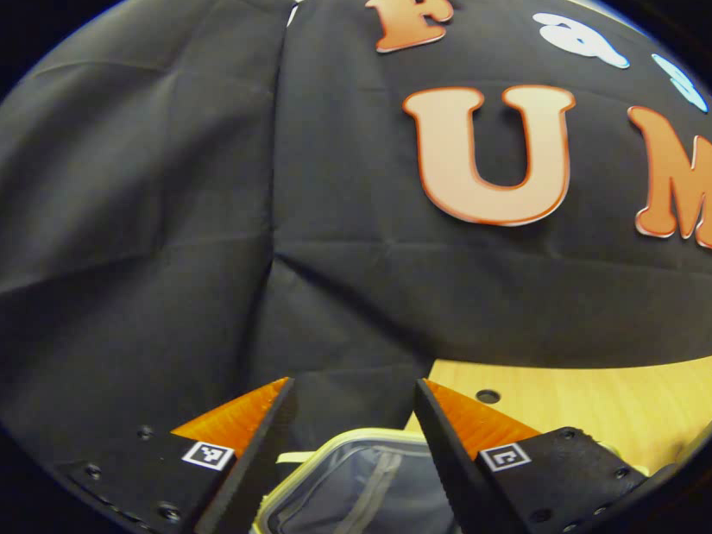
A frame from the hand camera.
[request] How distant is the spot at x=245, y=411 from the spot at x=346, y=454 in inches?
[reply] approx. 11 in
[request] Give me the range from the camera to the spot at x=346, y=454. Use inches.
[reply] approx. 11 in
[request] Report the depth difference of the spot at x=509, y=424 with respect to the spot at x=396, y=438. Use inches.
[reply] approx. -9 in
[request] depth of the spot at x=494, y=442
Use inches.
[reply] approx. 3 in
